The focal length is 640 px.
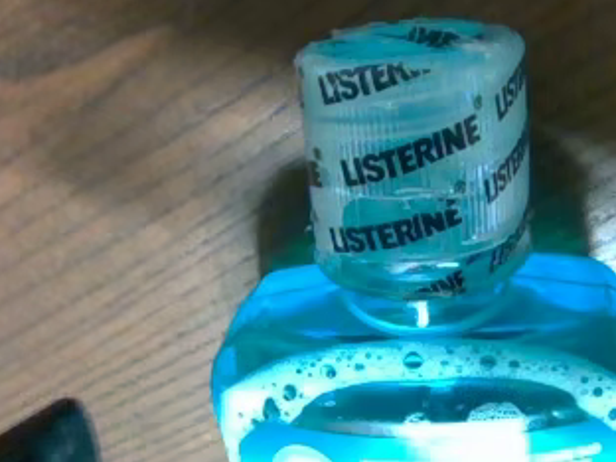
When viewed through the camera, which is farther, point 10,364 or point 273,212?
point 10,364

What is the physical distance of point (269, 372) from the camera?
0.322 feet

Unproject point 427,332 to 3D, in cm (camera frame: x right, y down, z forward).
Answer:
(1.7, 1.4, 9.0)

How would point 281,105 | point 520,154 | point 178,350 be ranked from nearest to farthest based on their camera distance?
point 520,154, point 281,105, point 178,350

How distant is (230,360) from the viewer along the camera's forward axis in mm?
104

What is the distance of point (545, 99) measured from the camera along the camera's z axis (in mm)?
105

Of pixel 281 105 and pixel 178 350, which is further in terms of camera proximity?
pixel 178 350

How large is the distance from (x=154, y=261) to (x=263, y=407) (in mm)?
48

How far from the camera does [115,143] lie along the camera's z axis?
125 millimetres

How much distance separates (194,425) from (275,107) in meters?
0.077

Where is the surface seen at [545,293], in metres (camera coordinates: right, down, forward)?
(0.036, 0.009, 0.092)

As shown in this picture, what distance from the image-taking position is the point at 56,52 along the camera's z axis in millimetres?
120

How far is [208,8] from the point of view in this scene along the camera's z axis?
111 mm

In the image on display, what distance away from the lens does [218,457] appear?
15.3 centimetres

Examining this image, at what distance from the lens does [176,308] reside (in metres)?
0.138

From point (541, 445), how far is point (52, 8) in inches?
4.22

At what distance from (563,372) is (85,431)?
0.071 m

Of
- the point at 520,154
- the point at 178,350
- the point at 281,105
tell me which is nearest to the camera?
the point at 520,154

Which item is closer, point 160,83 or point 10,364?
point 160,83

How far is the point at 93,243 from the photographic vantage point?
13.5 cm

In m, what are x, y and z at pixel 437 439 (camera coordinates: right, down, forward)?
(0.018, 0.029, 0.089)

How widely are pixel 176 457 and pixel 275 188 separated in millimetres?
73

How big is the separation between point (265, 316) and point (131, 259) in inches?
1.72
